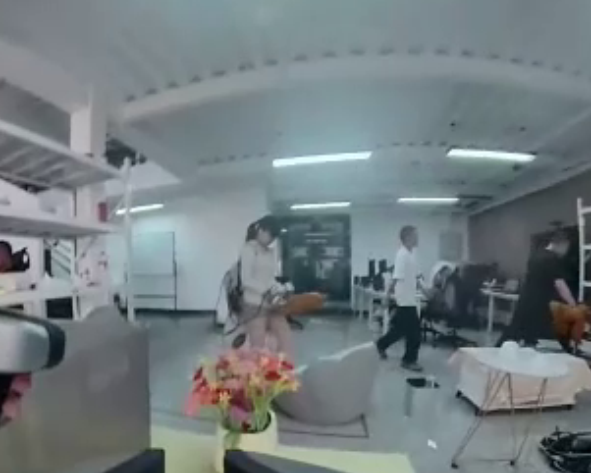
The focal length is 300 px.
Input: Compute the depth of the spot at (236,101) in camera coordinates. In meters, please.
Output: 3.280 meters from the camera.
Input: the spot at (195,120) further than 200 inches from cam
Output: No
